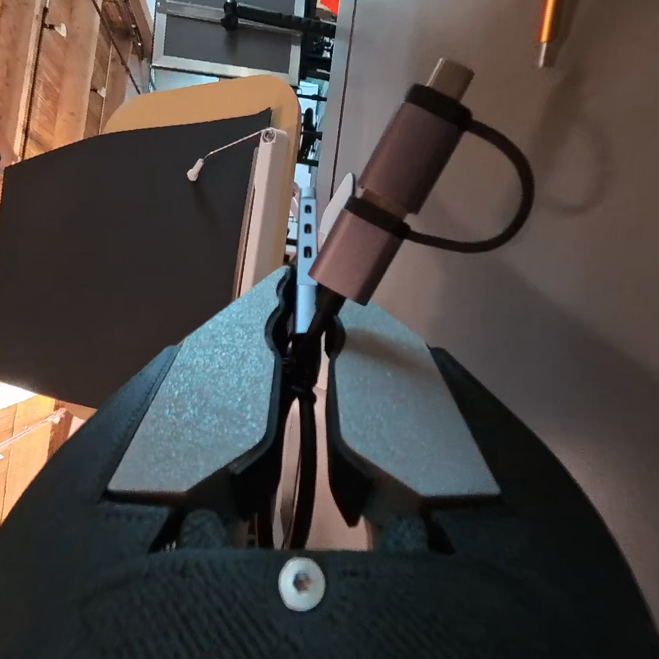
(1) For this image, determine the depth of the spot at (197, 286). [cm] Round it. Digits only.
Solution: 34
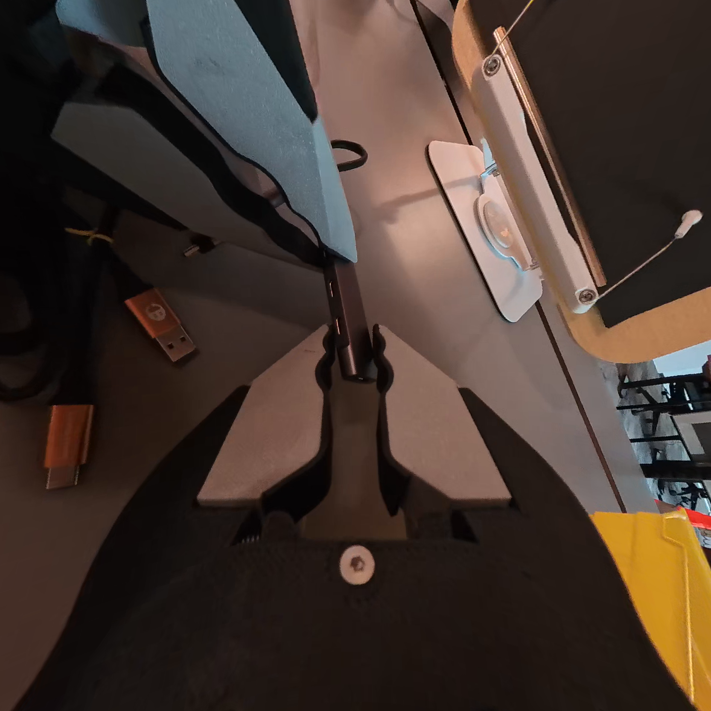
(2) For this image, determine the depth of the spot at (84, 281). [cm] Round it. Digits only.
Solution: 11
